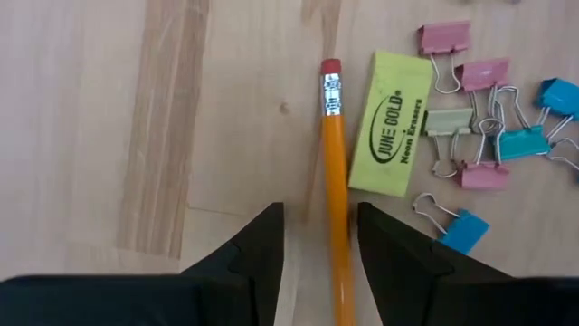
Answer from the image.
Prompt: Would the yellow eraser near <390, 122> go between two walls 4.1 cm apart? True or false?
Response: true

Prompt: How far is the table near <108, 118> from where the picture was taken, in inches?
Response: 4

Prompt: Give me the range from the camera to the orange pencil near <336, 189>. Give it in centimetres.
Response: 9

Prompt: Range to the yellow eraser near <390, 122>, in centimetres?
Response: 9

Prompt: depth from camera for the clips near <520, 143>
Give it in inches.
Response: 3

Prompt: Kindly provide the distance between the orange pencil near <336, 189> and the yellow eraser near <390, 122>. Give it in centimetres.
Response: 3

